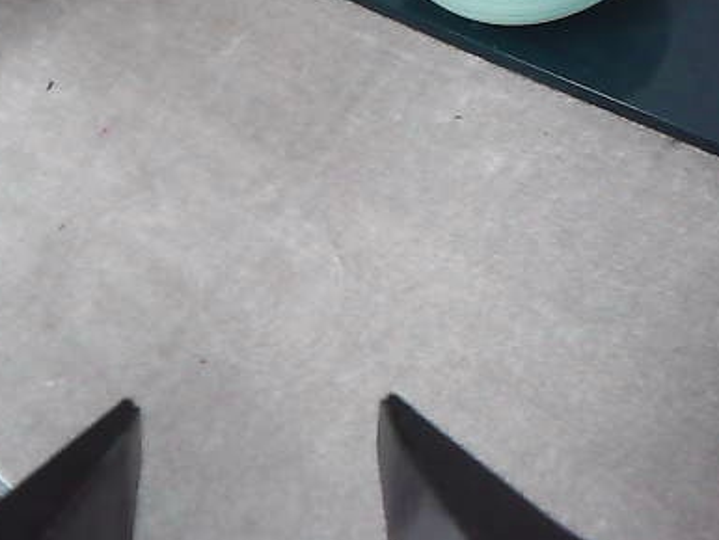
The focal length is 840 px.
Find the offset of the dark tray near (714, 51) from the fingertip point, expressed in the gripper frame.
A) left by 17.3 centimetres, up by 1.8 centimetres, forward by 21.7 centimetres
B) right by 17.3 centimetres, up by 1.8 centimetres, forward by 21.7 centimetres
B)
